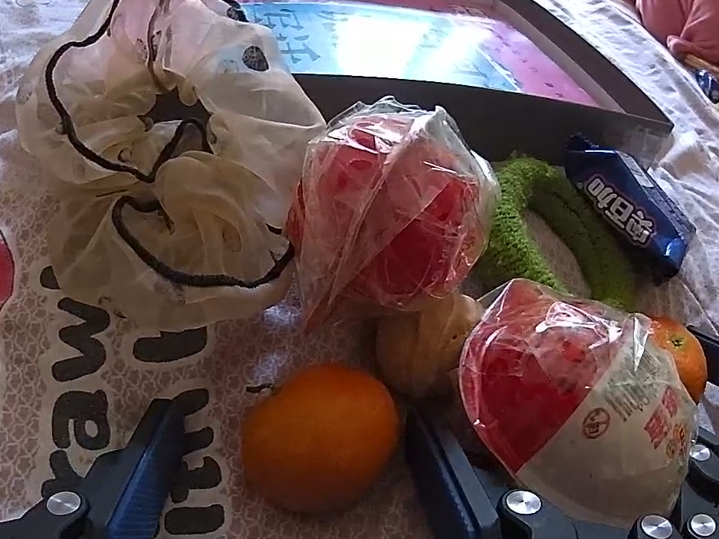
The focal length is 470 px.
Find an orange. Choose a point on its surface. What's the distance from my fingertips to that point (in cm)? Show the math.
Where the fingertips would meet: at (298, 410), depth ≈ 13.1 cm
Orange: at (321, 438), depth ≈ 9.7 cm
Ahead = object depth − fingertip depth = 9.7 − 13.1 = -3.4 cm
Right of the fingertips ≈ 0.5 cm
Down from the fingertips ≈ -0.3 cm
Distance = √(ahead² + right² + down²) = √((-3.4)² + 0.5² + (-0.3)²) = 3.4 cm
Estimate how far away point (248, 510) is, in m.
0.104
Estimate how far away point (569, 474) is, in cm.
8.2
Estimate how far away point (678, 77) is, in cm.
32.8
